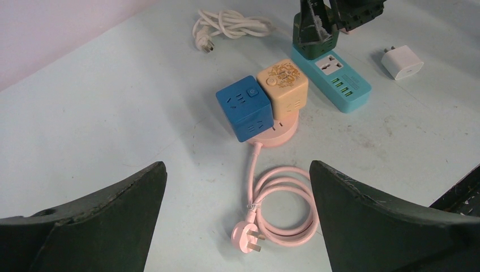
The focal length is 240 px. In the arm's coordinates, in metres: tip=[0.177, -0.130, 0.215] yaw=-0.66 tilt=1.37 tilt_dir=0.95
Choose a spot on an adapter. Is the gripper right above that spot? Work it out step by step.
Adapter: at (282, 80)
Spot straight below the gripper: (267, 220)
Offset right in the picture ≈ 0.038 m
Offset up in the picture ≈ 0.165 m
Picture right, in the arm's axes = (cos(yaw), sin(yaw)) = (cos(-0.66), sin(-0.66)) = (0.790, -0.613)
Picture up, in the arm's axes = (-sin(yaw), cos(yaw)) = (0.613, 0.790)
Move = offset right × picture right + offset up × picture up = 0.038 × (0.790, -0.613) + 0.165 × (0.613, 0.790) = (0.131, 0.107) m
New position = tip + move = (0.177, -0.130) + (0.131, 0.107) = (0.308, -0.023) m
Distance to move = √(0.131² + 0.107²) = 0.169 m
Lined up (within 0.02 m)? 0.169 ≥ 0.02, so no
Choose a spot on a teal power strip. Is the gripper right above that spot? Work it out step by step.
Teal power strip: at (339, 81)
Spot straight below the gripper: (267, 220)
Offset right in the picture ≈ 0.126 m
Offset up in the picture ≈ 0.198 m
Picture right, in the arm's axes = (cos(yaw), sin(yaw)) = (cos(-0.66), sin(-0.66)) = (0.790, -0.613)
Picture up, in the arm's axes = (-sin(yaw), cos(yaw)) = (0.613, 0.790)
Move = offset right × picture right + offset up × picture up = 0.126 × (0.790, -0.613) + 0.198 × (0.613, 0.790) = (0.221, 0.079) m
New position = tip + move = (0.177, -0.130) + (0.221, 0.079) = (0.398, -0.051) m
Distance to move = √(0.221² + 0.079²) = 0.235 m
Lined up (within 0.02 m)? 0.235 ≥ 0.02, so no
